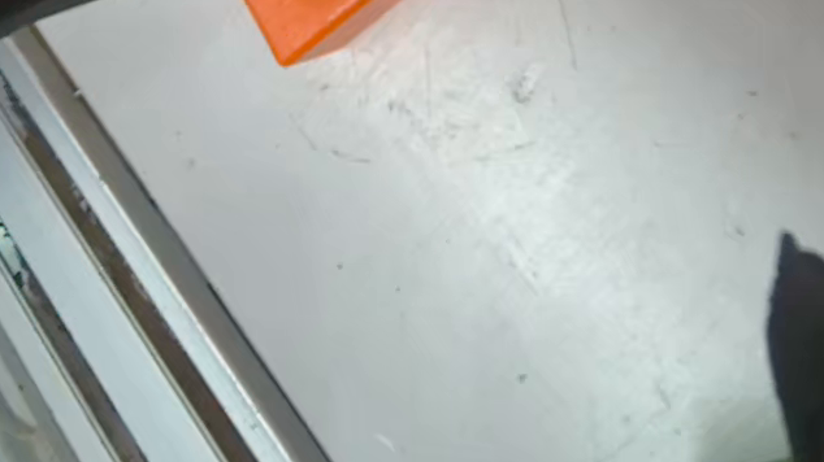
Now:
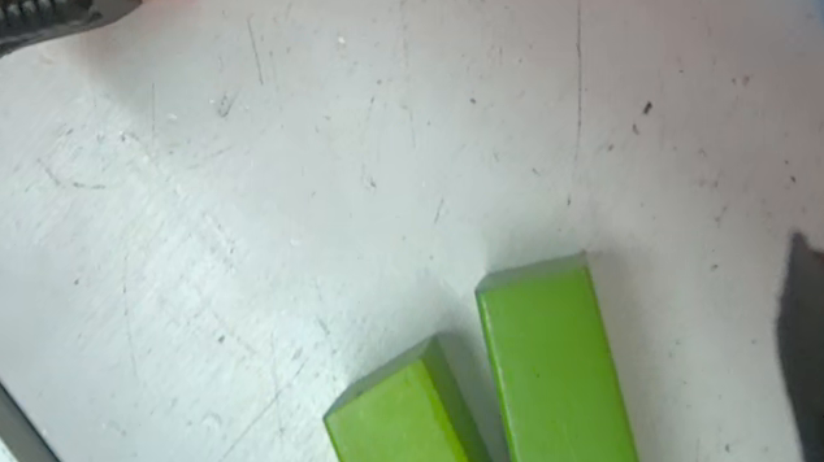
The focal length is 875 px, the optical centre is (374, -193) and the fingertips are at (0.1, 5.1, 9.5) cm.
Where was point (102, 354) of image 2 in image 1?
[373, 357]
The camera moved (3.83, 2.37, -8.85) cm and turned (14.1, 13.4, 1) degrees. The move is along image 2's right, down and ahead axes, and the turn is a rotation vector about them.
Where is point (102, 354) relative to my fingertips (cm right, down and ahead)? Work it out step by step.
Same point in image 1: (373, 357)
Lens distortion: small
Corrected for the turn = (373, 357) rotated by (-14.1, -13.4, -1) degrees = (153, 749)
Parallax in y = 749 - 354 = 395 px
Pixels from centre = 749 - (-193) = 942 px
Depth = (focal length × move down - pixels from centre × move ahead) / parallax = (875 × 2.37 - 942 × (-8.85)) / 395 = (2073.75 - (-8336.7)) / 395 = 10410.45 / 395 = 26.4 cm
Right of the camera ≈ -8.2 cm
Down from the camera ≈ 15.5 cm
From the fingertips = (right, down, depth) - fingertips = (-8.2, 15.5, 26.4) - (0.1, 5.1, 9.5) = (-8.3, 10.4, 16.9) cm
Between the fingers? no
